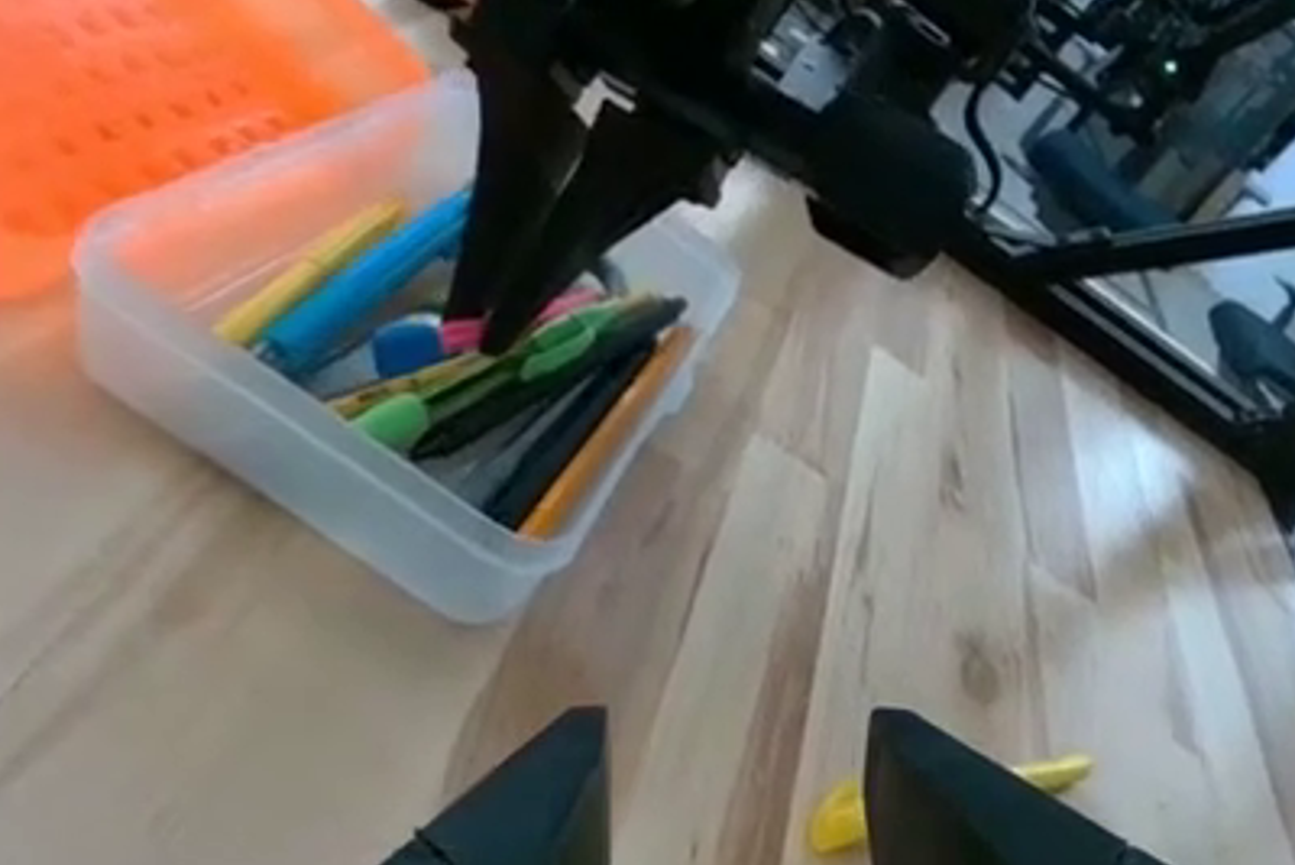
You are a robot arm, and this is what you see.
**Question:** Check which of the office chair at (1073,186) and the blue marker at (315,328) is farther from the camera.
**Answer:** office chair

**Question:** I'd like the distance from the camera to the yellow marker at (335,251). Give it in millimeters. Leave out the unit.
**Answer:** 308

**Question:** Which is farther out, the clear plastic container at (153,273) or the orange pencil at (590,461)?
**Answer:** orange pencil

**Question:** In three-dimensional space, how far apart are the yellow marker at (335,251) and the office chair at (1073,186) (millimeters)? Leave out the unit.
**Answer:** 3471

